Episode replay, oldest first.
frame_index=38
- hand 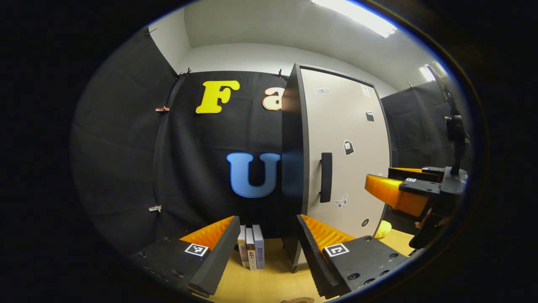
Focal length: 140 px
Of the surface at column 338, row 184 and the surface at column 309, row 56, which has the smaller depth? The surface at column 338, row 184, it seems.
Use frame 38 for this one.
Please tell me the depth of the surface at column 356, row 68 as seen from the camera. Somewhere near 1.088m.
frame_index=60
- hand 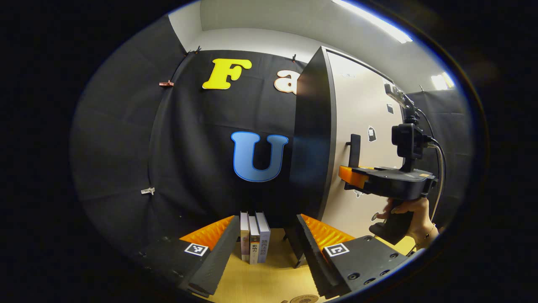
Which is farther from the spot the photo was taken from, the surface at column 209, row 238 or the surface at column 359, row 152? The surface at column 359, row 152 is more distant.
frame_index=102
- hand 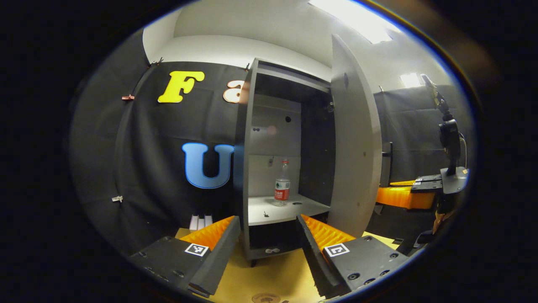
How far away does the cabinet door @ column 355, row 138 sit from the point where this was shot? Maybe 0.389m.
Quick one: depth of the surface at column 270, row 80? Close to 0.465m.
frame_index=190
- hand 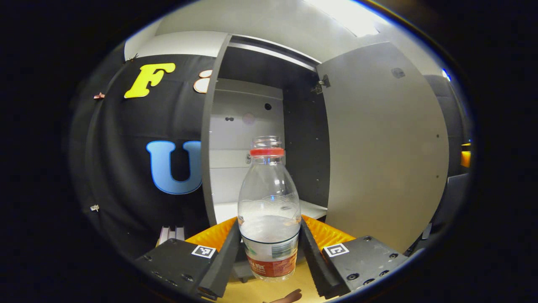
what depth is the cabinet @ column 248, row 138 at Close to 0.572m.
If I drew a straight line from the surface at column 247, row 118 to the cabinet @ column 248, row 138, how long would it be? About 0.105m.
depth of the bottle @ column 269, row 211 0.103m, roughly.
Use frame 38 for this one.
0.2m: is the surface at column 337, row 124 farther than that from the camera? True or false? True.
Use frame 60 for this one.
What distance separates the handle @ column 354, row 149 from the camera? The depth is 0.261m.
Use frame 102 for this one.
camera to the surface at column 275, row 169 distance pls Approximately 0.711m.
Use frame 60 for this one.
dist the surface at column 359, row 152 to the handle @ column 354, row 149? Approximately 0.018m.
